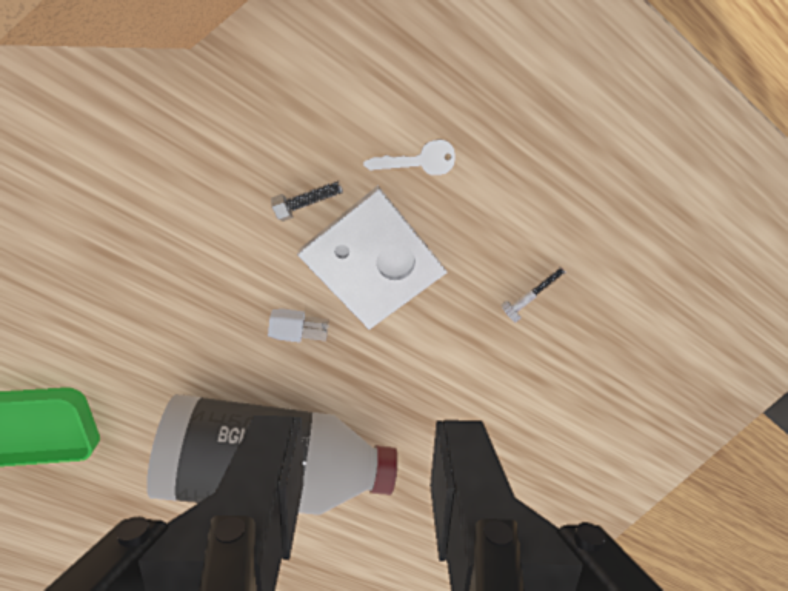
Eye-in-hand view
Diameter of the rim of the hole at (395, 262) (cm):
2.2
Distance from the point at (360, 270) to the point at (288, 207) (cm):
5.3
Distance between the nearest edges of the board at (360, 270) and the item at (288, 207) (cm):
1.0
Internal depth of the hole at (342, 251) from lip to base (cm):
0.5
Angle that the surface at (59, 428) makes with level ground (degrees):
0
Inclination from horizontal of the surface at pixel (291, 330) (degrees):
1
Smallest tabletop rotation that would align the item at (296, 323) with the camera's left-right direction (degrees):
11
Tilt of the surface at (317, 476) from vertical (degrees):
61
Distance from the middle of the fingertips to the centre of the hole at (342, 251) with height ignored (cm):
2.1
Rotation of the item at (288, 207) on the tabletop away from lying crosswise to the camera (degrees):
19
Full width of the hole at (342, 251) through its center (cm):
0.9
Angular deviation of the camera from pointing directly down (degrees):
26
